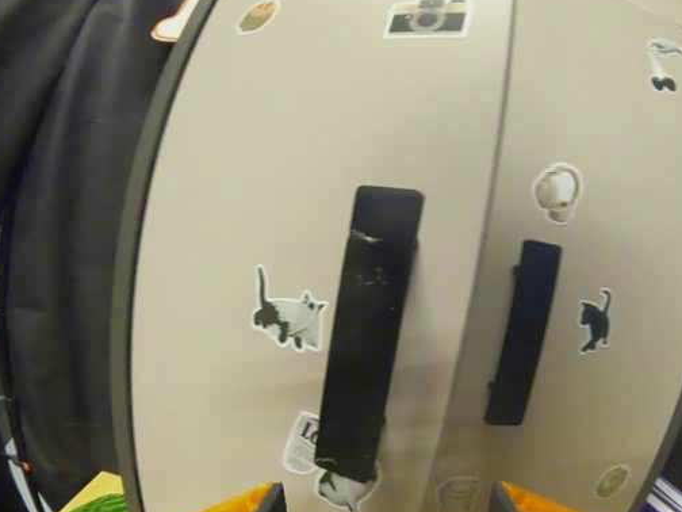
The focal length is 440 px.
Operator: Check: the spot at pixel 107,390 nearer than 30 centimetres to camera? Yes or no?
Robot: no
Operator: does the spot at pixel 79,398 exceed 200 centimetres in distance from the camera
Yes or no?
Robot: no
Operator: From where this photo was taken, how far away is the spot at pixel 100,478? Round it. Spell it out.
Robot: sixty-four centimetres
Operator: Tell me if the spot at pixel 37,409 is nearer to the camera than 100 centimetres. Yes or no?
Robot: yes
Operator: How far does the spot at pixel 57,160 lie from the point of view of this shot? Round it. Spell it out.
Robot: sixty-two centimetres
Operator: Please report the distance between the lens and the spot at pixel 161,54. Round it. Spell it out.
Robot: sixty-six centimetres
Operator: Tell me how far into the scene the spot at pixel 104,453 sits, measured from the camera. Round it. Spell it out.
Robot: sixty-six centimetres
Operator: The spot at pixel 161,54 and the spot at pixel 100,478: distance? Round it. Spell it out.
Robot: eighty-nine centimetres
